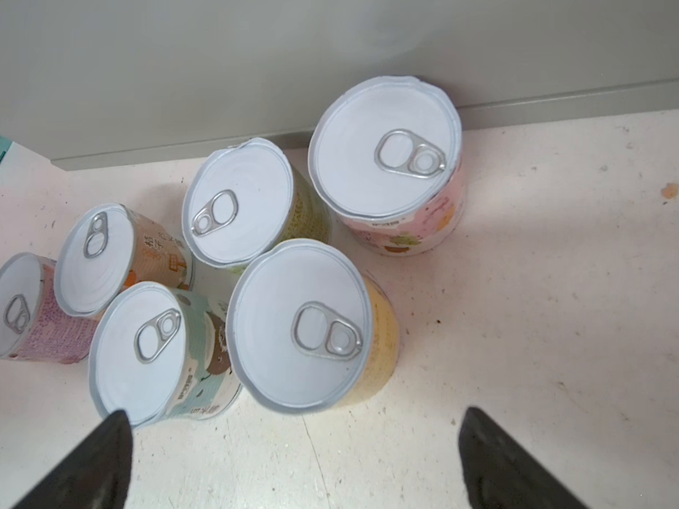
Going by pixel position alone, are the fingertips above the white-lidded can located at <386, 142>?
No.

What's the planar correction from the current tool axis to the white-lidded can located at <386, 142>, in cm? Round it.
5 centimeters to the right / 4 centimeters up.

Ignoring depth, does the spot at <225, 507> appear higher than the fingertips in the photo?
No.

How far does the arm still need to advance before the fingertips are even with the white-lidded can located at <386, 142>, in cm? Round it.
Approx. 12 centimeters.

